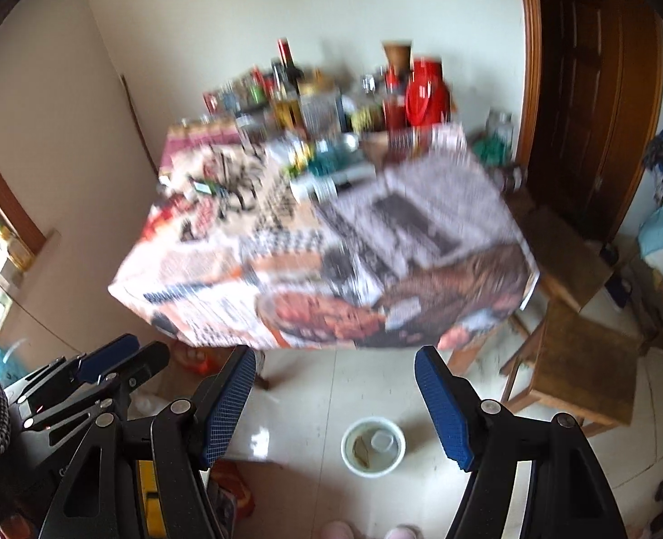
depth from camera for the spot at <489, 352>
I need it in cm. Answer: About 91.2cm.
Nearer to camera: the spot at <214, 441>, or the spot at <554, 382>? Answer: The spot at <214, 441>.
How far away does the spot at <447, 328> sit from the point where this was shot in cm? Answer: About 40.6cm.
